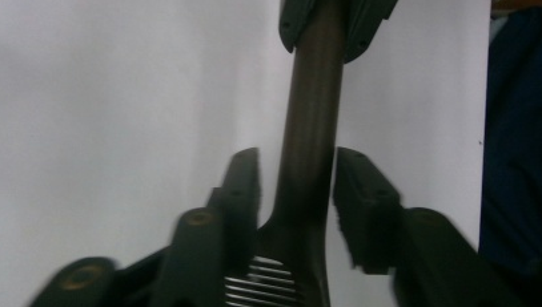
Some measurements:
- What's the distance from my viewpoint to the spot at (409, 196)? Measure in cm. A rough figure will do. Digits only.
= 18
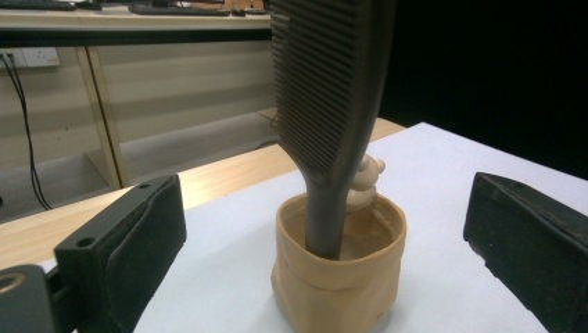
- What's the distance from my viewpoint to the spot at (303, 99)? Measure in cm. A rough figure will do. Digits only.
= 11
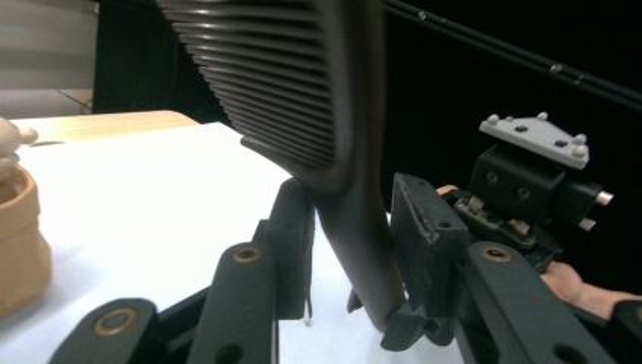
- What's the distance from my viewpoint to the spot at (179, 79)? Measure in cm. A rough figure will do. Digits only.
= 132
